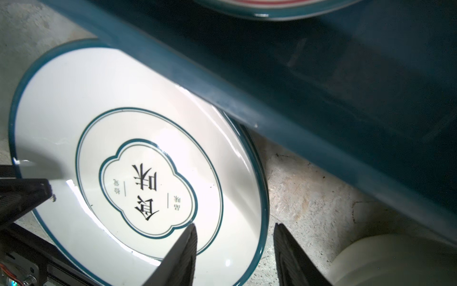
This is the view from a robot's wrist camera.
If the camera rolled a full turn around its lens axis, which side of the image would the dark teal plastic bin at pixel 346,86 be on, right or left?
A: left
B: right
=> B
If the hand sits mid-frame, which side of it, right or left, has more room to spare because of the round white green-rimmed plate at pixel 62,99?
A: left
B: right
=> B
